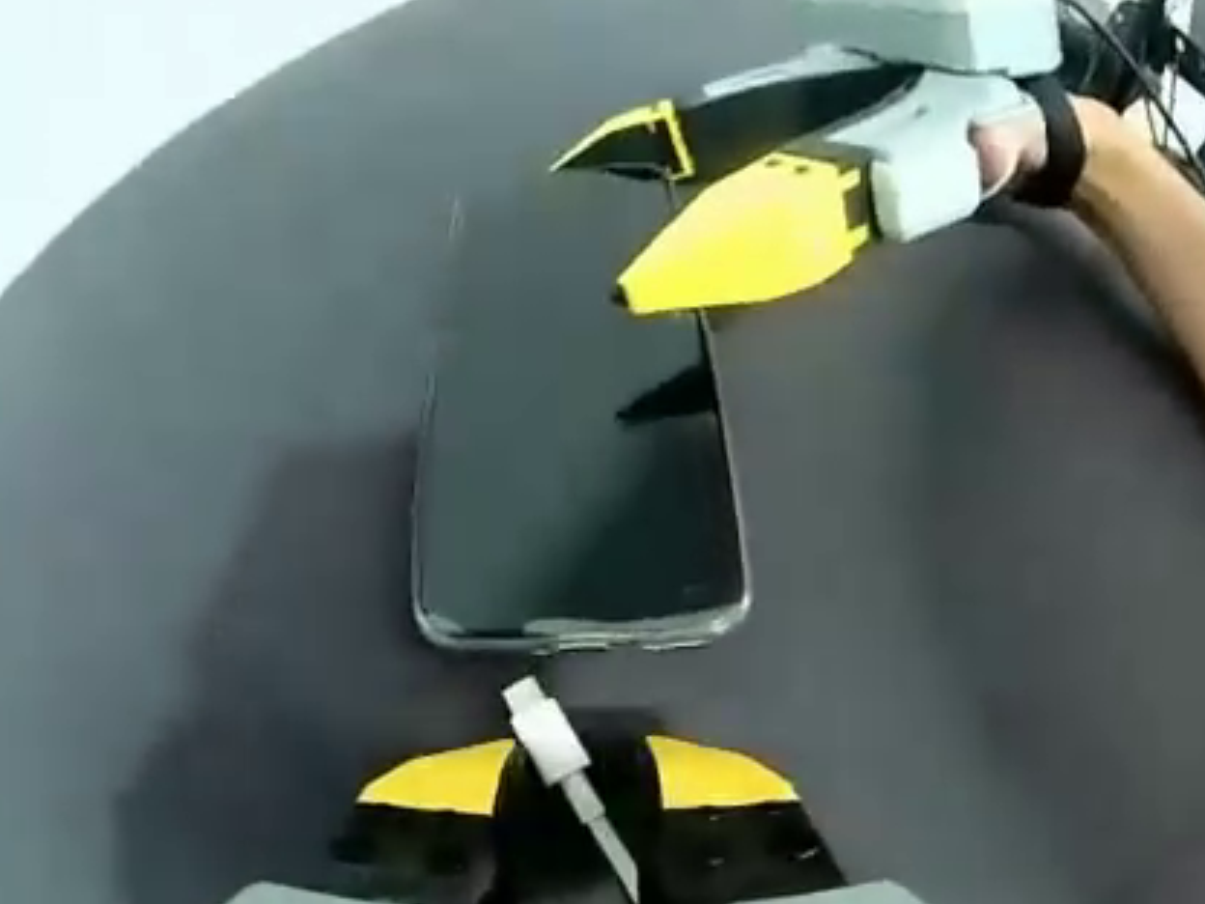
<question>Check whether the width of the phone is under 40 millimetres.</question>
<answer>No</answer>
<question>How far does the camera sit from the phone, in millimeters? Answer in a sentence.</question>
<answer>From the viewpoint of this photo, the phone is 146 millimetres away.</answer>
